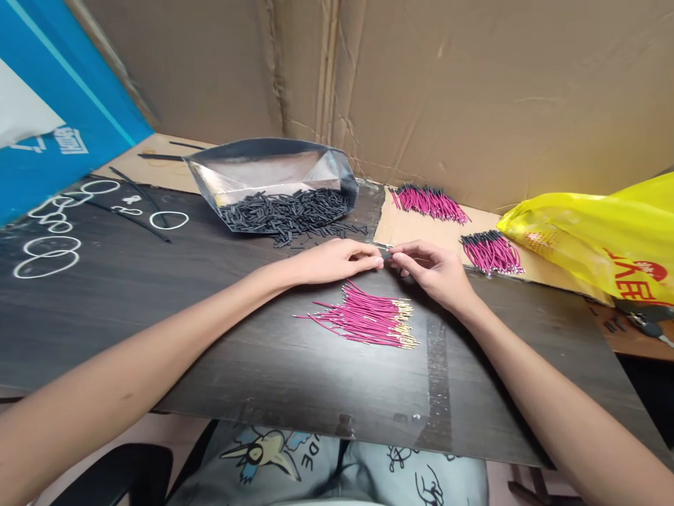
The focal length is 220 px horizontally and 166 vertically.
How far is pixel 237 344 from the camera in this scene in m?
0.252

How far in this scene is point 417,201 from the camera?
0.422 meters

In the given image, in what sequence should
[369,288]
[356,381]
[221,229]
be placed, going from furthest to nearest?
1. [221,229]
2. [369,288]
3. [356,381]

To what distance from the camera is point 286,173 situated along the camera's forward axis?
0.371m

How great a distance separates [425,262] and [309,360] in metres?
0.221

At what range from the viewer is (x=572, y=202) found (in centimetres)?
31.1

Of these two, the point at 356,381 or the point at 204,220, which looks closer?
the point at 356,381

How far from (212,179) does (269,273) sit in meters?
0.219

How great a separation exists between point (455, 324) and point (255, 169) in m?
0.414

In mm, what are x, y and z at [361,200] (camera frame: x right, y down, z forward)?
(50, -139, 438)

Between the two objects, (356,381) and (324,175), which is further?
(324,175)

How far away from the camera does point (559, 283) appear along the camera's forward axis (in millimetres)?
333

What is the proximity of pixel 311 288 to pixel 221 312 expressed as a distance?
11.7 cm

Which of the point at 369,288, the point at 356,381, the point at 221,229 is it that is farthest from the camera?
the point at 221,229

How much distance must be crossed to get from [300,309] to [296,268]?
0.080 metres

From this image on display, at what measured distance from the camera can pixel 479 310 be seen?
0.785 feet

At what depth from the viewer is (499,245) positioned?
342 millimetres

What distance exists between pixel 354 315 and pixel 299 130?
44.8 cm

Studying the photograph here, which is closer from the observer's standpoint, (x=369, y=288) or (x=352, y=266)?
(x=352, y=266)

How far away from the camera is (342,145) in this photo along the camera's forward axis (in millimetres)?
432

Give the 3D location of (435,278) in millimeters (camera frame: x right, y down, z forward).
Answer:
(121, 41, 258)

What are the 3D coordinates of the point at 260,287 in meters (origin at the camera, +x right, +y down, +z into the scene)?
(-0.073, 0.044, 0.229)

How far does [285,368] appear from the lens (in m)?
0.238
